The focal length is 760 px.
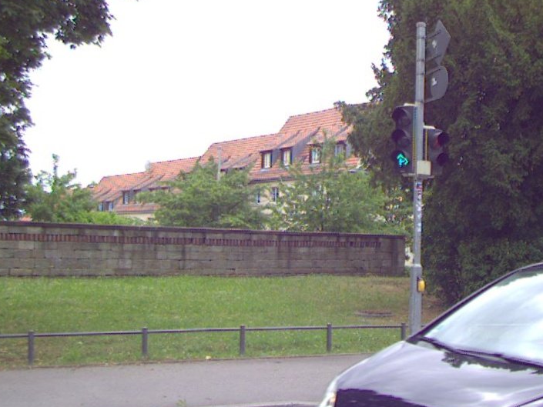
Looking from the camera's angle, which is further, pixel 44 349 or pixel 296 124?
pixel 296 124

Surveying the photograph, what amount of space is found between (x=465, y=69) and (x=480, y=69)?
0.25m

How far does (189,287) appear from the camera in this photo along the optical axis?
1537 cm

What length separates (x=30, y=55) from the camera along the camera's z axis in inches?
485

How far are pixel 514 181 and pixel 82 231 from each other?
33.3 ft

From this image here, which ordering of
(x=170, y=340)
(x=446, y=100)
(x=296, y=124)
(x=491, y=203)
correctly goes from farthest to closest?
(x=296, y=124) → (x=446, y=100) → (x=491, y=203) → (x=170, y=340)

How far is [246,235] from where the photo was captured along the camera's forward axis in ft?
69.1

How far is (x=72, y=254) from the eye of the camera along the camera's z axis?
18471 millimetres

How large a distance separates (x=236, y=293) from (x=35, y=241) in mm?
5873

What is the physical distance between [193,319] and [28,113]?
9.58 meters

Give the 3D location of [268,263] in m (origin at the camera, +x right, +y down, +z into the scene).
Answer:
(-0.06, 1.64, 21.39)

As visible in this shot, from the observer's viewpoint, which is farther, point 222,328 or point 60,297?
point 60,297

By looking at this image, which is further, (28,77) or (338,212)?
(338,212)

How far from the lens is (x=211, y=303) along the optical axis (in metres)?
13.3

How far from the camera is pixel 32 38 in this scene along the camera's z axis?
34.2ft

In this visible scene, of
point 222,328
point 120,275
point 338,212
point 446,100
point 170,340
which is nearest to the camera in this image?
point 170,340

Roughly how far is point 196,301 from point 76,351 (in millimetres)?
4610

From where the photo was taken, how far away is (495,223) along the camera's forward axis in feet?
47.4

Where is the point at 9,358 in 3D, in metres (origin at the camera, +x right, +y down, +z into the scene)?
(-2.67, 1.53, 7.81)

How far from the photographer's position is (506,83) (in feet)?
40.1

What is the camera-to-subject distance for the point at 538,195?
13.3m

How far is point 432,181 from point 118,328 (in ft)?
23.2

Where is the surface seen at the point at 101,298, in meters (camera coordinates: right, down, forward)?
(-2.94, 1.59, 13.27)
